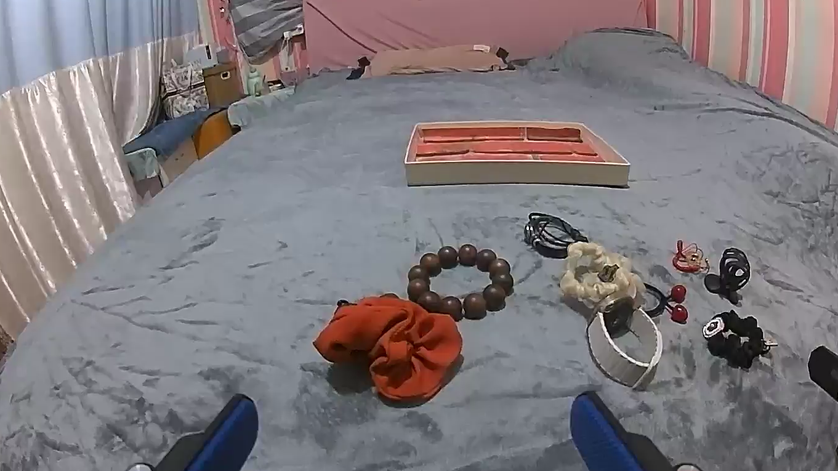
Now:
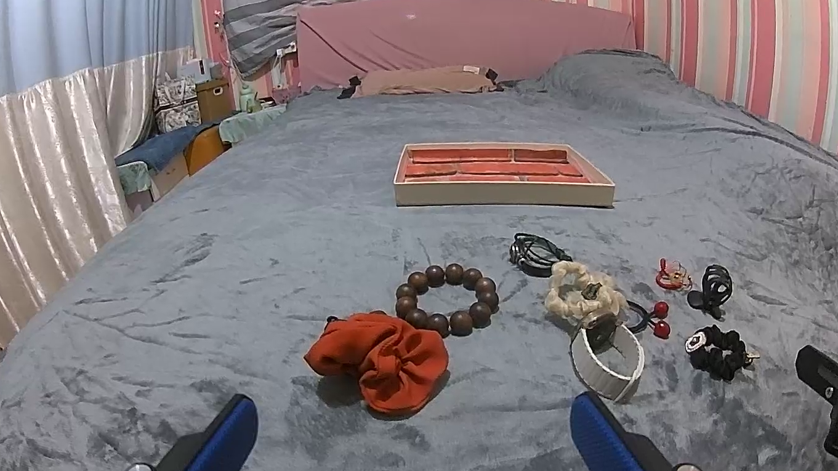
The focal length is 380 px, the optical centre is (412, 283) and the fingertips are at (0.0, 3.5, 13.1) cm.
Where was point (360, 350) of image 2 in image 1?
[371, 336]
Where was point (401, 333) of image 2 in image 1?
[413, 317]
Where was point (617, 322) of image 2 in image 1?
[635, 305]
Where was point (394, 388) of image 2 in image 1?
[405, 375]
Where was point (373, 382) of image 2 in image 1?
[384, 369]
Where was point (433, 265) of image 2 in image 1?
[445, 246]
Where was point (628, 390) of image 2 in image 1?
[646, 376]
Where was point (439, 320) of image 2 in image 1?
[453, 303]
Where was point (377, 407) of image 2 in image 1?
[388, 394]
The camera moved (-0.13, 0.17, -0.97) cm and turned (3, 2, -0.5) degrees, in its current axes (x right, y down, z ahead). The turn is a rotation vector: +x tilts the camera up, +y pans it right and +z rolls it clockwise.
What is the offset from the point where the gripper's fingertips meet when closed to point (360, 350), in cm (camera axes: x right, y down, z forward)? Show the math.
In image 1: (371, 336)
Lens distortion: small
Corrected for the turn = (371, 336) rotated by (-3, -2, 0.5) degrees = (357, 356)
Disparity in y = 356 - 350 = 6 px, too small to triangulate
Estimated depth ~ 23.7 cm
Right of the camera = (x - centre x) * depth / focal length = (360 - 412) * 23.7 / 380 = -3.2 cm
Down from the camera = (y - centre y) * depth / focal length = (350 - 283) * 23.7 / 380 = 4.2 cm
From the fingertips = (right, down, depth) - fingertips = (-3.2, 4.2, 23.7) - (0.0, 3.5, 13.1) = (-3.2, 0.7, 10.6) cm
Between the fingers? no
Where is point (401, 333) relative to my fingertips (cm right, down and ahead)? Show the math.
In image 1: (413, 317)
Lens distortion: small
Corrected for the turn = (413, 317) rotated by (-3, -2, 0.5) degrees = (399, 337)
Disparity in y = 337 - 333 = 4 px, too small to triangulate
Estimated depth ~ 26.6 cm
Right of the camera = (x - centre x) * depth / focal length = (401 - 412) * 26.6 / 380 = -0.8 cm
Down from the camera = (y - centre y) * depth / focal length = (333 - 283) * 26.6 / 380 = 3.5 cm
From the fingertips = (right, down, depth) - fingertips = (-0.8, 3.5, 26.6) - (0.0, 3.5, 13.1) = (-0.8, 0.0, 13.5) cm
Between the fingers? no
